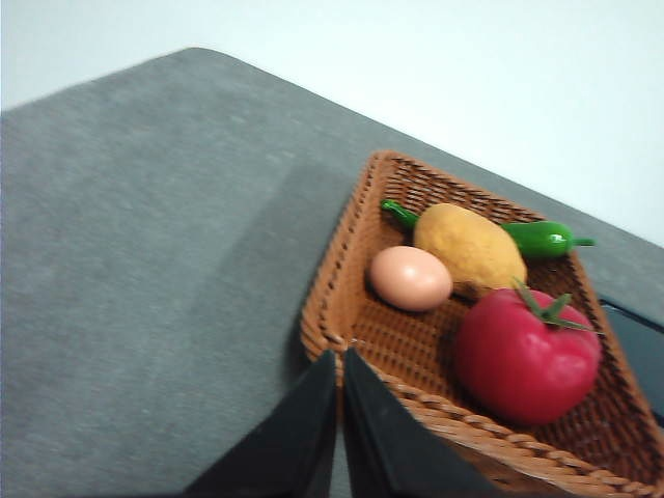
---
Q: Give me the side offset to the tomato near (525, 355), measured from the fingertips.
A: right: 95 mm
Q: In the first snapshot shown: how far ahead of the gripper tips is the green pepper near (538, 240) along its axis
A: ~265 mm
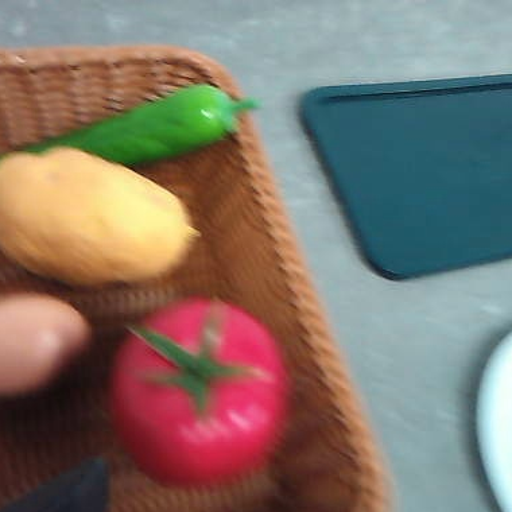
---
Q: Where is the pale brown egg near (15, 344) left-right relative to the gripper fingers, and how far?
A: left: 139 mm
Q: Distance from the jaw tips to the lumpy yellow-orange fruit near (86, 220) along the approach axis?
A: ~179 mm
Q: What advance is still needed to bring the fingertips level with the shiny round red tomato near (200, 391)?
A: ~119 mm
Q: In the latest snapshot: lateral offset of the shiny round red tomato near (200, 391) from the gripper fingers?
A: left: 53 mm
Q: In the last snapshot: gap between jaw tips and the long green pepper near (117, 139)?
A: ~270 mm
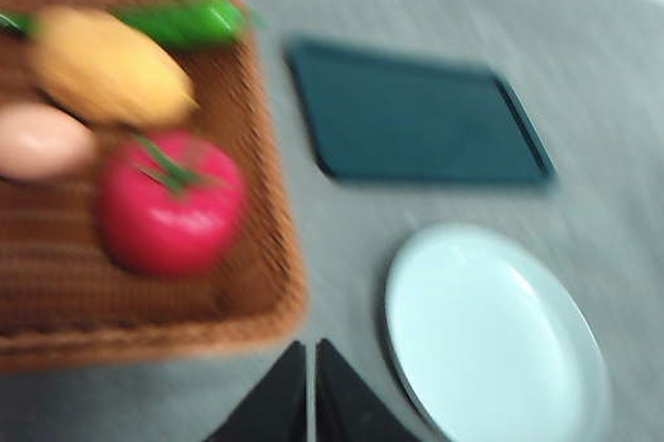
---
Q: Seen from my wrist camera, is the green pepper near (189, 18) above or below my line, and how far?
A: up: 60 mm
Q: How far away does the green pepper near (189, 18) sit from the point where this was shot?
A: ~394 mm
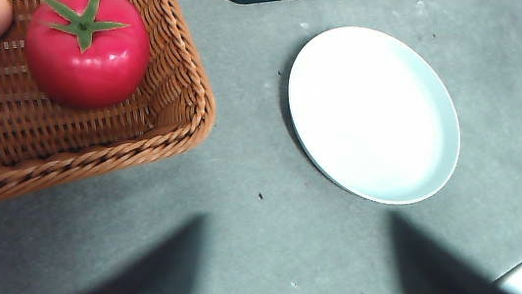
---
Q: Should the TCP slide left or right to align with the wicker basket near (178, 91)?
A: left
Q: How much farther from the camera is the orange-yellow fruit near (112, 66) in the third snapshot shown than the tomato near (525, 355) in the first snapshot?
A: 97 mm
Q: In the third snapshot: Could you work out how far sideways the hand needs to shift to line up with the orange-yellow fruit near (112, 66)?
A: left: 118 mm
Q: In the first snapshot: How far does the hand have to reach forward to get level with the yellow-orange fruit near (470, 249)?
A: ~215 mm
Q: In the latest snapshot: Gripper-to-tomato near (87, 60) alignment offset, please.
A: left: 132 mm / up: 6 mm
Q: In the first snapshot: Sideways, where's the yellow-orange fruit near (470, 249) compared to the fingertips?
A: right: 94 mm
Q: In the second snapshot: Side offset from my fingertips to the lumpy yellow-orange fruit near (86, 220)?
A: left: 113 mm
